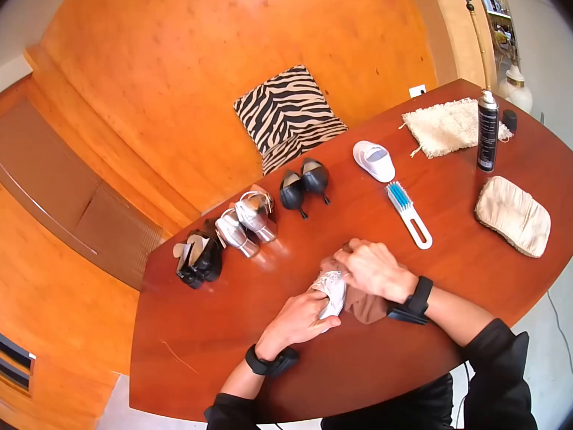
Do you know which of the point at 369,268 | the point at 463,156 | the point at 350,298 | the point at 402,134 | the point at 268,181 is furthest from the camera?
the point at 268,181

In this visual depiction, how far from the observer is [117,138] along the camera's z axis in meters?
1.451

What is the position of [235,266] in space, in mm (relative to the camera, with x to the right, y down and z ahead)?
(-155, 157, 672)

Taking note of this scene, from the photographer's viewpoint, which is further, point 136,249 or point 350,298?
point 136,249

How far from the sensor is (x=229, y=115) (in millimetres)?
1627

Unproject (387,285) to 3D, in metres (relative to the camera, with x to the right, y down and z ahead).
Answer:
(0.145, 0.098, 0.289)

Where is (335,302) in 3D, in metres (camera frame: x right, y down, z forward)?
(0.084, 0.148, 0.359)

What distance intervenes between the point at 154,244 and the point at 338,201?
189.8cm

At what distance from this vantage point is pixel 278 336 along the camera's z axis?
0.319m

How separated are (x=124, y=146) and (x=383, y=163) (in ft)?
6.355

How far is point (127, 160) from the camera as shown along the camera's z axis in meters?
1.535

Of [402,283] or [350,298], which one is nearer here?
[402,283]

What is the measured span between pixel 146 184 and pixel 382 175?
1.899m

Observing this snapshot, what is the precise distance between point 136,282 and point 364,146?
1.888 m

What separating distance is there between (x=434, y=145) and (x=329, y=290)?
0.464 meters

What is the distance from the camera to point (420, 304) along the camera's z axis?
0.248 metres

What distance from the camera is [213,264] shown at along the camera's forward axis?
610 mm

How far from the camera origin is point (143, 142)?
4.960 feet

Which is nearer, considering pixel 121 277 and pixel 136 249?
pixel 121 277

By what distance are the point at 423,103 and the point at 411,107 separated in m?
0.050

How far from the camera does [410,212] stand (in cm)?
43.0

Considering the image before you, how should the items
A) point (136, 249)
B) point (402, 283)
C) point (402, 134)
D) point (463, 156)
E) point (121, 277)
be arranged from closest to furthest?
point (402, 283) < point (463, 156) < point (402, 134) < point (121, 277) < point (136, 249)

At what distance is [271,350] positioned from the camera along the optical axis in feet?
1.034
